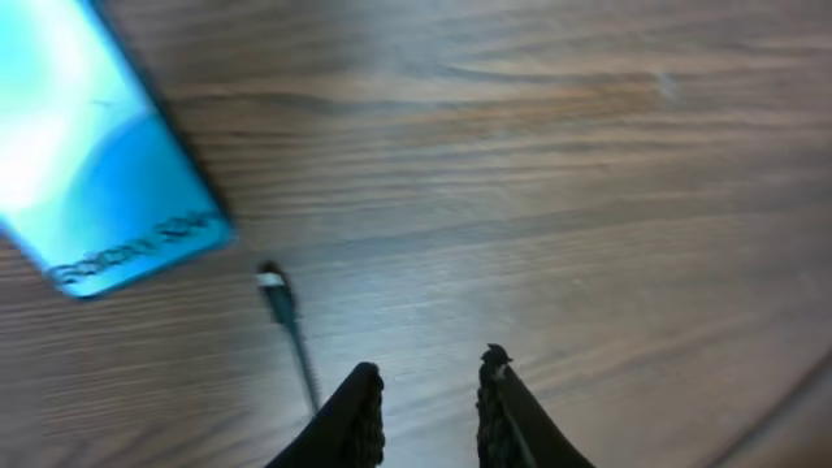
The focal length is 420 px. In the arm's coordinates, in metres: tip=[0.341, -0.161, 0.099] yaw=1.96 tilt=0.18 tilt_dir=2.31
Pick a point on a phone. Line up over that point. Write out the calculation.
Phone: pixel (111, 212)
Where the gripper would land: (375, 218)
Gap right in the picture ≈ -0.103 m
Gap up in the picture ≈ 0.012 m
Picture right, in the arm's axes = (cos(yaw), sin(yaw)) = (cos(1.96), sin(1.96)) = (-0.379, 0.925)
Picture up, in the arm's axes = (-sin(yaw), cos(yaw)) = (-0.925, -0.379)
Move = gap right · picture right + gap up · picture up = -0.103 · (-0.379, 0.925) + 0.012 · (-0.925, -0.379) = (0.028, -0.100) m
Goal = tip + move = (0.341, -0.161) + (0.028, -0.100) = (0.369, -0.261) m
Length of the move = √(0.028² + (-0.100)²) = 0.104 m
Lined up before moving (within 0.02 m)? 0.104 ≥ 0.02, so no
